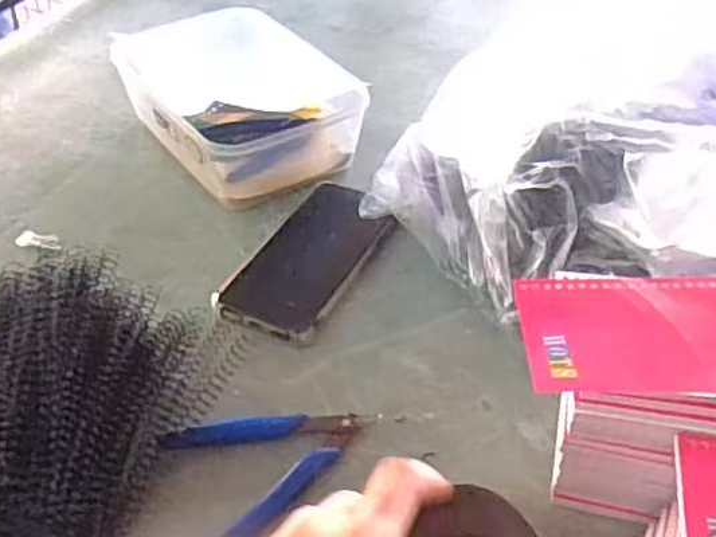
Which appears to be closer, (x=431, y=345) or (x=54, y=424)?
(x=54, y=424)

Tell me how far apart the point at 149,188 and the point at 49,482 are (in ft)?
1.165

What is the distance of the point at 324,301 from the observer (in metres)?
0.582

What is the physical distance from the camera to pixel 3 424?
1.332 feet

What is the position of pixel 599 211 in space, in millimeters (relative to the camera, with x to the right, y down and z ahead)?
(176, -41, 578)

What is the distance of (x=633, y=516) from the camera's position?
45.6 cm

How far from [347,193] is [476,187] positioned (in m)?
0.122

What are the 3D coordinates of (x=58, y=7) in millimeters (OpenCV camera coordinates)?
(-393, -343, 1043)

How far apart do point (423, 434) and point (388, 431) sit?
2.2 cm

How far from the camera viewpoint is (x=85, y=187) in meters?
0.716

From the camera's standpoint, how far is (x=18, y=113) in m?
0.814

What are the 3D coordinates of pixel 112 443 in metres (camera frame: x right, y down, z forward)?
(-0.140, 0.100, 0.453)

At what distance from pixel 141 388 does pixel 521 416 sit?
23.9 cm

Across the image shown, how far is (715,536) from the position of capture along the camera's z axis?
1.132ft

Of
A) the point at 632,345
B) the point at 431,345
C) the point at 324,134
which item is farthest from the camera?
the point at 324,134

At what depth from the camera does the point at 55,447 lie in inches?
16.62

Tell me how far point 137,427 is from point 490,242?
27.9cm

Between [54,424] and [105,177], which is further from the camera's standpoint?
[105,177]

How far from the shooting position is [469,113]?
675mm

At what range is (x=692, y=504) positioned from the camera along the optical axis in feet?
1.169

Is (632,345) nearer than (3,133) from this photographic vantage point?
Yes

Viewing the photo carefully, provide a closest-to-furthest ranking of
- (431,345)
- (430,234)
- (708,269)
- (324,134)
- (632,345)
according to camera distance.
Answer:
(632,345), (708,269), (431,345), (430,234), (324,134)

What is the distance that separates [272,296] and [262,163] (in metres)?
0.159
